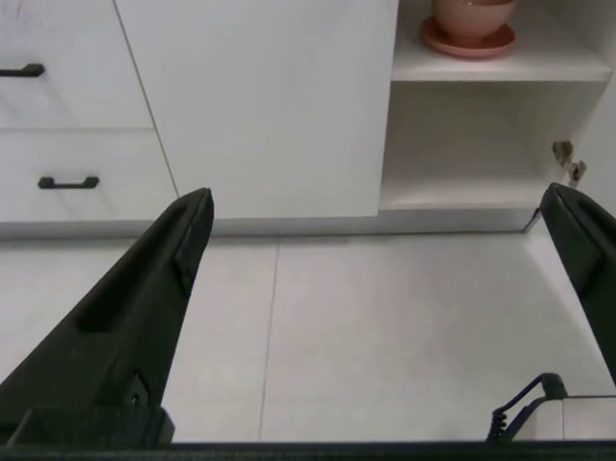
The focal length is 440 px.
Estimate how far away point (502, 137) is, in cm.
105.7
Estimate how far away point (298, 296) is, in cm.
88.3
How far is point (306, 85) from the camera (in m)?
0.696
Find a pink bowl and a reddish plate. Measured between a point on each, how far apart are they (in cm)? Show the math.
Pink bowl: pixel (491, 8), depth: about 71.9 cm
Reddish plate: pixel (498, 43), depth: about 75.6 cm
Difference in the image plane: about 4.7 cm
Depth difference = 75.6 - 71.9 = 3.7 cm
Total distance = sqrt(difference in the image plane^2 + depth difference^2) = sqrt(4.7^2 + 3.7^2) = 6.0 cm
